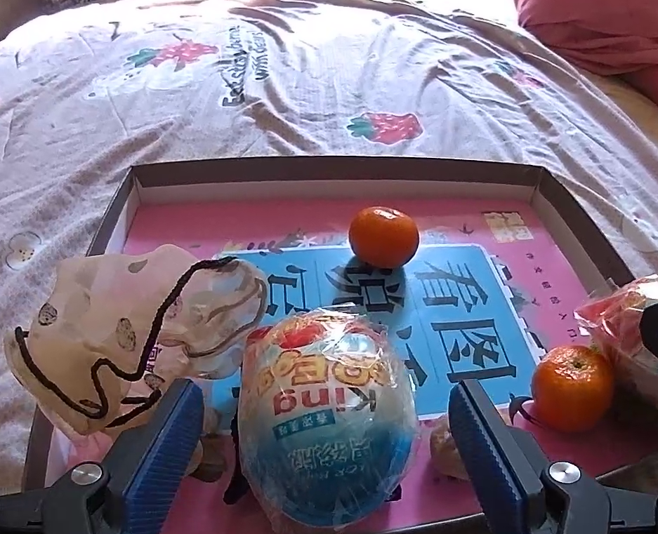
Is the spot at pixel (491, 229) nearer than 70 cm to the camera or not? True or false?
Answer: true
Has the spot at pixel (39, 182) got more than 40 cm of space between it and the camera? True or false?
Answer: false
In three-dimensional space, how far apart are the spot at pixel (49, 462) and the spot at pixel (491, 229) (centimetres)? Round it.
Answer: 28 cm
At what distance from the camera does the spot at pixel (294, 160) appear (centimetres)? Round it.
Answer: 28 cm
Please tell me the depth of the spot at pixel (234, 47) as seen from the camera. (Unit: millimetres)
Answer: 485 mm
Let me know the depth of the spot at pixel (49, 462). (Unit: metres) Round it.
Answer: 0.13 m
